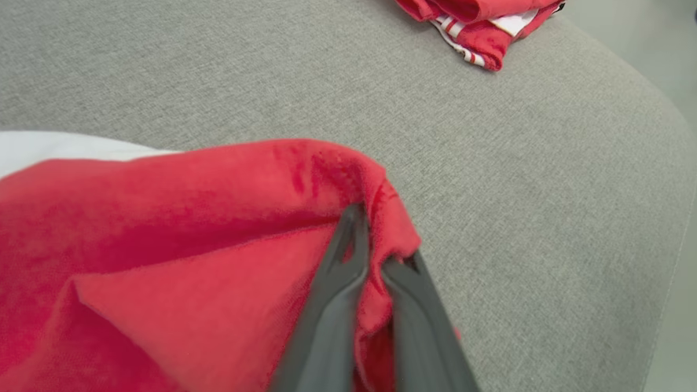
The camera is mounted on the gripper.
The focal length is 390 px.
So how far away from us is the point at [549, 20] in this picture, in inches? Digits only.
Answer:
15.2
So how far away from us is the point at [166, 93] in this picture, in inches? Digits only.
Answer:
7.8
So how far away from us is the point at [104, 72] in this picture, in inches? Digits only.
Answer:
7.7
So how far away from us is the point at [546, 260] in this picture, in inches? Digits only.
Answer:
8.2
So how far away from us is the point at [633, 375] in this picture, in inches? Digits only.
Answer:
7.5
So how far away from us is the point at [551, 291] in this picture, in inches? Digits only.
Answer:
7.9
